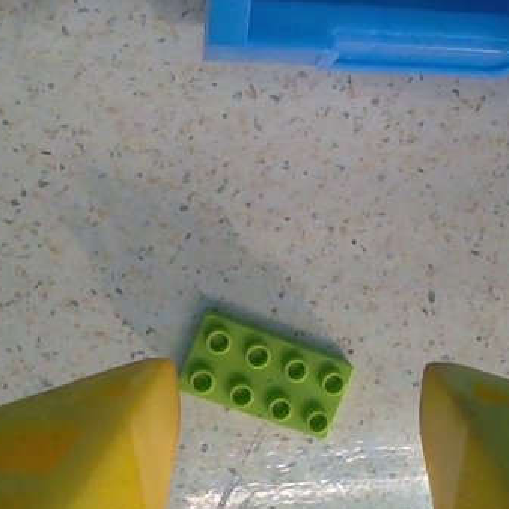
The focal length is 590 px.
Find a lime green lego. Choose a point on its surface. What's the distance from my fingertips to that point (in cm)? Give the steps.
Where the fingertips would meet: at (298, 393), depth ≈ 9.3 cm
Lime green lego: at (246, 368), depth ≈ 22.5 cm
Forward = object depth - fingertip depth = 22.5 - 9.3 = 13.2 cm
Right of the fingertips ≈ -1.8 cm
Down from the fingertips ≈ 3.9 cm
Distance = √(forward² + right² + down²) = √(13.2² + (-1.8)² + 3.9²) = 13.9 cm
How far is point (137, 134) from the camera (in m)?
0.225
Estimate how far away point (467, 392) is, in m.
0.077
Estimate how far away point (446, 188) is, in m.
0.248
